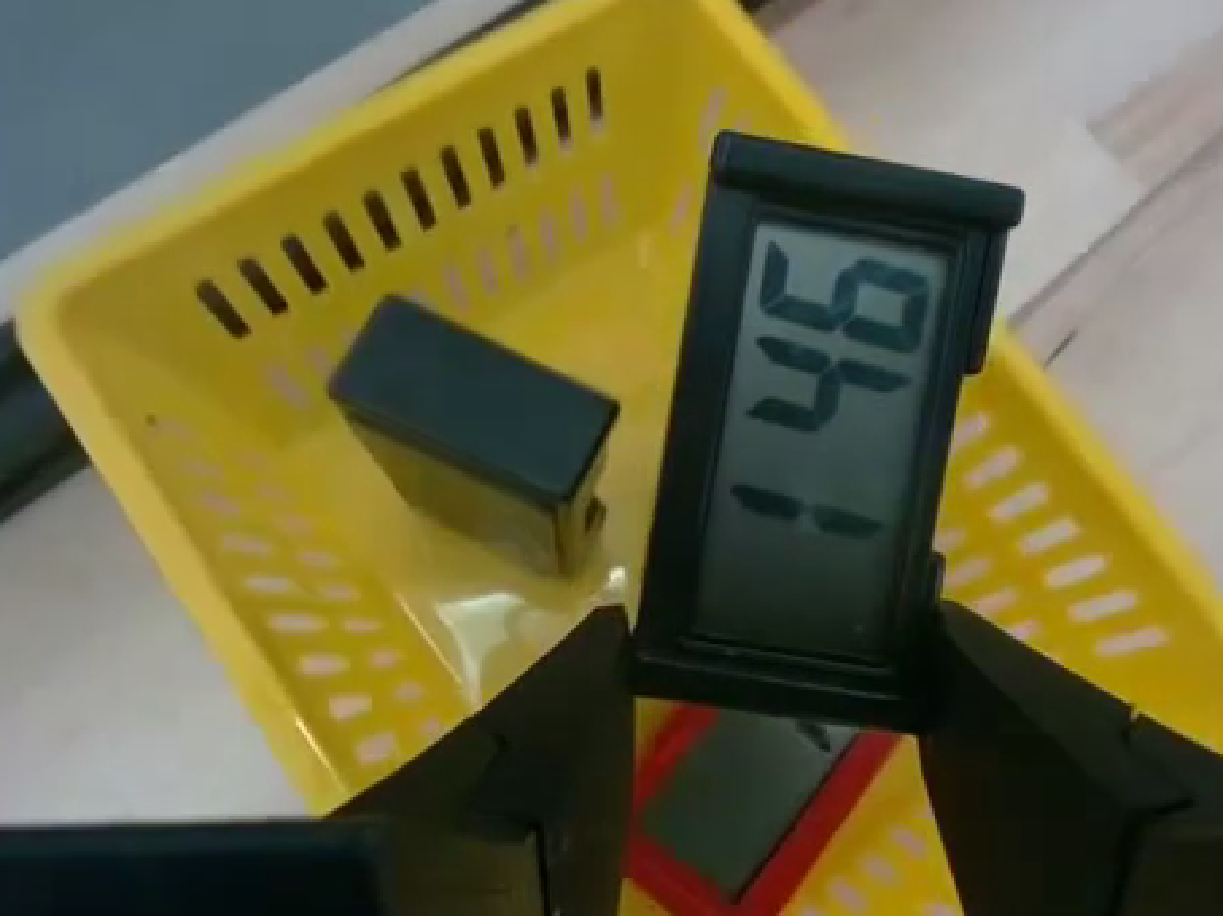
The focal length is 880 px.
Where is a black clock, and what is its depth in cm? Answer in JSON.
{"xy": [831, 429], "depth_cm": 9.5}
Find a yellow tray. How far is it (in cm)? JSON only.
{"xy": [189, 351], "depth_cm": 13.3}
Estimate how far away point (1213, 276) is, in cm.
20.7
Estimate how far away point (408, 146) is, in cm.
13.3
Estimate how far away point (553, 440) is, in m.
0.109
